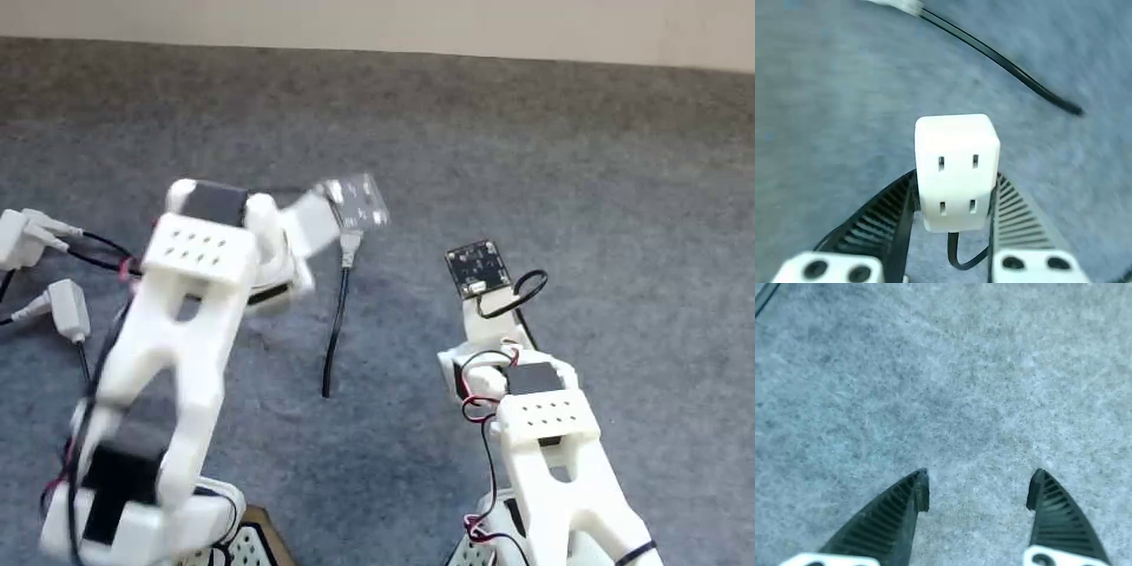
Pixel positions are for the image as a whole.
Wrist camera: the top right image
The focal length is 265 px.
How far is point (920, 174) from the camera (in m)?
0.114
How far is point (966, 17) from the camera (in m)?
0.172
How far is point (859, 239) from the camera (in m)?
0.086
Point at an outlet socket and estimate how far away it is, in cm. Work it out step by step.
Pixel: (957, 153)
Opposite edges: (917, 175), (997, 171)
Size in the image = √((997 - 917)² + (175 - 171)²) = 80 px
Real size ≈ 3.4 cm
Depth = focal length × real size / size in the image = 265 × 3.4 / 80 = 11.3 cm
